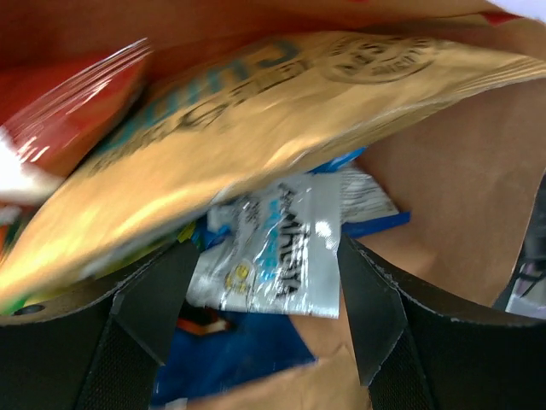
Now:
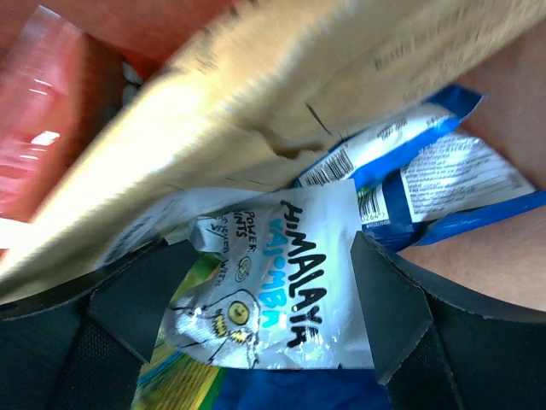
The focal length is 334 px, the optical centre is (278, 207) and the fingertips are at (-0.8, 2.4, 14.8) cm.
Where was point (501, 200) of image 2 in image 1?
[377, 217]
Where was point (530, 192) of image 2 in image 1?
[396, 214]
